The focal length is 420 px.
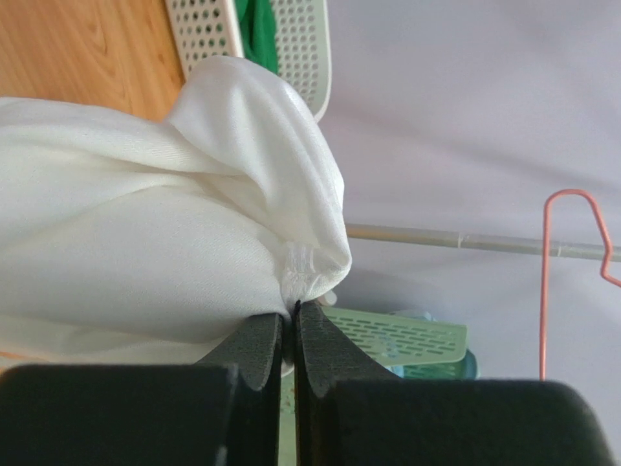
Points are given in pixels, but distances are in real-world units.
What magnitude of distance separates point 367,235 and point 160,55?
1.340 ft

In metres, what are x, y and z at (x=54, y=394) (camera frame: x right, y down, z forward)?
(-0.020, 0.013, 0.031)

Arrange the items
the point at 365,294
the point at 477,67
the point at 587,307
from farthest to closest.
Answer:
the point at 365,294 → the point at 587,307 → the point at 477,67

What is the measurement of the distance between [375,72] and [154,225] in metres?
0.540

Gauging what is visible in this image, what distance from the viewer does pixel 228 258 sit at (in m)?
0.124

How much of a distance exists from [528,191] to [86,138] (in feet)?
2.094

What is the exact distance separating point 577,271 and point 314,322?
28.19 inches

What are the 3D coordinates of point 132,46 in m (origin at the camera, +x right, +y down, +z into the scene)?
(-0.155, -0.162, 0.358)

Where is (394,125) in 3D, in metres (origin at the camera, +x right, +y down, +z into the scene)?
(0.125, -0.160, 0.634)

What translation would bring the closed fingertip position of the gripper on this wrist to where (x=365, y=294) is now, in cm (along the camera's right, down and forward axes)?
(11.7, 10.5, 70.9)

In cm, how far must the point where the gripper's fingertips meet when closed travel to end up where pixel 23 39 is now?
26.7

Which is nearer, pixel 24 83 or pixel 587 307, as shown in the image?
pixel 24 83

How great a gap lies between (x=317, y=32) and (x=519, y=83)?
26.8 cm

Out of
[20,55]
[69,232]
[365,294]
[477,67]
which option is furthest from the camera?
[365,294]

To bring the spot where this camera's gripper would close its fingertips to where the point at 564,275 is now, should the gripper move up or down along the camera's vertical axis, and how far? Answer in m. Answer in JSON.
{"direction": "down", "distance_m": 0.048}

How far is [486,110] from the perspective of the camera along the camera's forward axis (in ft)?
1.905

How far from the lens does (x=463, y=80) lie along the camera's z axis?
568 millimetres

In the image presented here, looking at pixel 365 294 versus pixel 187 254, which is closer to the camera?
pixel 187 254

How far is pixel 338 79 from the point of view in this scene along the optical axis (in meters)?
0.620

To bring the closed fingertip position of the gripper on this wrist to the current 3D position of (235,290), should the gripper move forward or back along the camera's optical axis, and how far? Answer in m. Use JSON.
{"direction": "back", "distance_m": 0.028}

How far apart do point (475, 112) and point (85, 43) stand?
484 millimetres

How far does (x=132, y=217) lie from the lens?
0.126m

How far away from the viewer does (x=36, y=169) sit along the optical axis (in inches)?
4.72

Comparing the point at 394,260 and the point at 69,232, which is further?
the point at 394,260

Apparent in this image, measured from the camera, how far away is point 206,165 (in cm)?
13.0

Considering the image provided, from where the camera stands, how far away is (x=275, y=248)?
130 mm

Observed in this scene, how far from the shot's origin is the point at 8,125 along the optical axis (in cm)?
11.7
